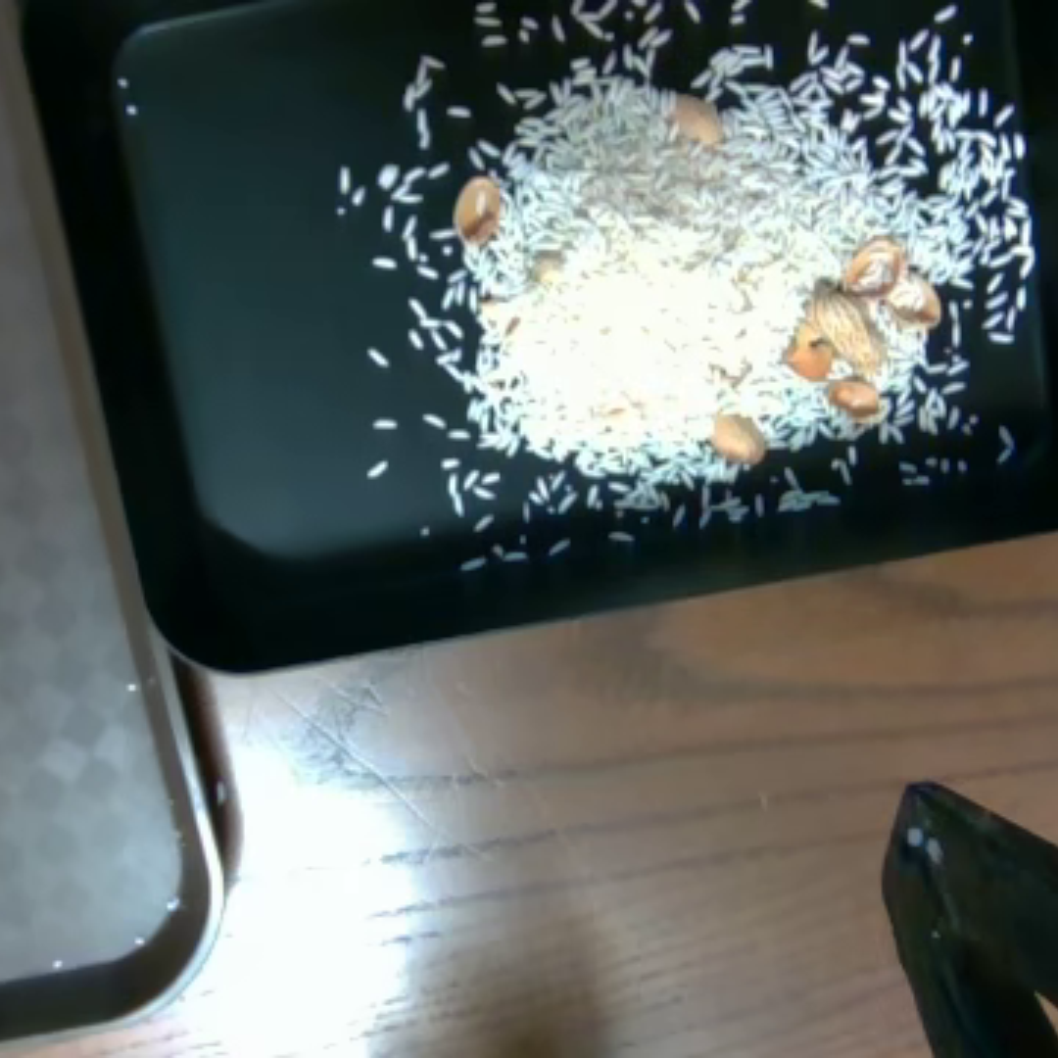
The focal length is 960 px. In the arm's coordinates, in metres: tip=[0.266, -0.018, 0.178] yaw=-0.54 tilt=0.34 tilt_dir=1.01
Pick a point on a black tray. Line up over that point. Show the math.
Black tray: at (298, 574)
Going straight down, the gripper lands at: (396, 586)
Error right in the picture ≈ -0.029 m
Error up in the picture ≈ 0.004 m
Picture right, in the arm's axes = (cos(yaw), sin(yaw)) = (cos(-0.54), sin(-0.54)) = (0.858, -0.514)
Picture up, in the arm's axes = (-sin(yaw), cos(yaw)) = (0.514, 0.858)
Move = error right · picture right + error up · picture up = -0.029 · (0.858, -0.514) + 0.004 · (0.514, 0.858) = (-0.023, 0.018) m
Target = tip + move = (0.266, -0.018) + (-0.023, 0.018) = (0.243, 0.000) m
Length of the move = √((-0.023)² + 0.018²) = 0.029 m
Lined up before the move (within 0.02 m)? 0.029 ≥ 0.02, so no
